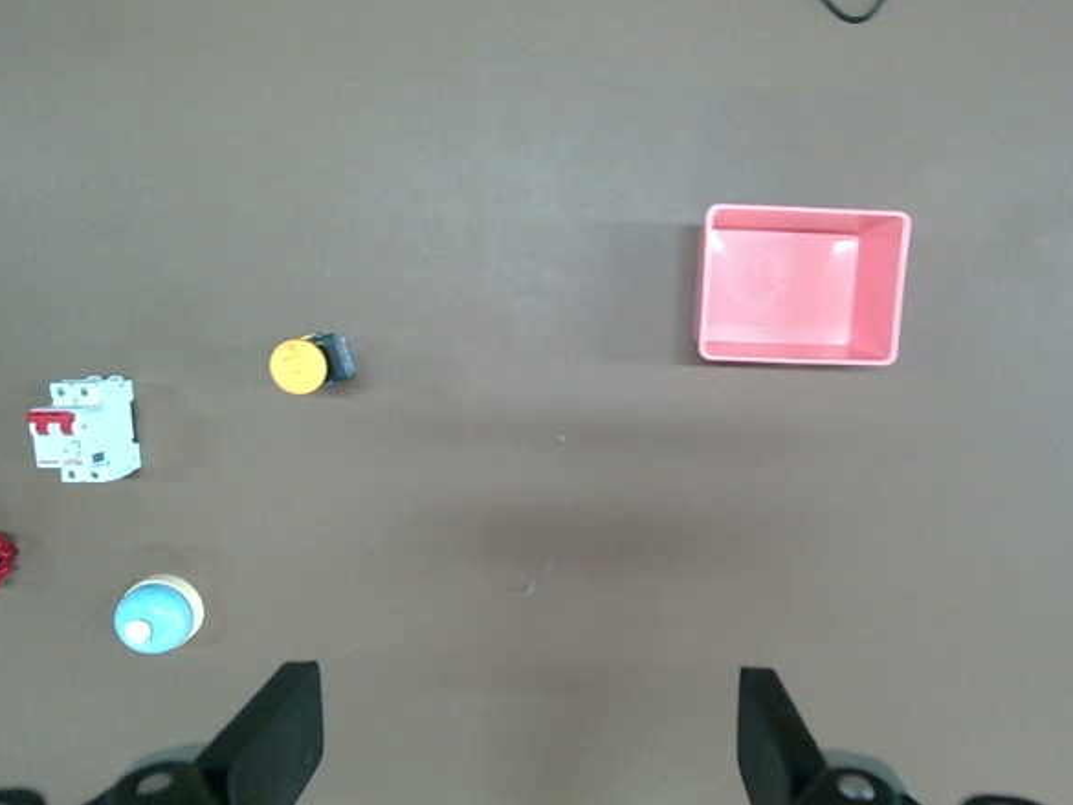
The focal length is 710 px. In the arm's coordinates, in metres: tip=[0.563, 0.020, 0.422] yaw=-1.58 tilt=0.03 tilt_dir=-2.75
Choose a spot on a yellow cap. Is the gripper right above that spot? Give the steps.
Yellow cap: at (296, 360)
Where the gripper would land: (559, 422)
Gap right in the picture ≈ -0.183 m
Gap up in the picture ≈ 0.057 m
Picture right, in the arm's axes = (cos(yaw), sin(yaw)) = (cos(-1.58), sin(-1.58)) = (-0.009, -1.000)
Picture up, in the arm's axes = (-sin(yaw), cos(yaw)) = (1.000, -0.009)
Move = gap right × picture right + gap up × picture up = -0.183 × (-0.009, -1.000) + 0.057 × (1.000, -0.009) = (0.059, 0.182) m
Target = tip + move = (0.563, 0.020) + (0.059, 0.182) = (0.622, 0.202) m
Distance to move = √(0.059² + 0.182²) = 0.191 m
Lined up (within 0.02 m)? 0.191 ≥ 0.02, so no
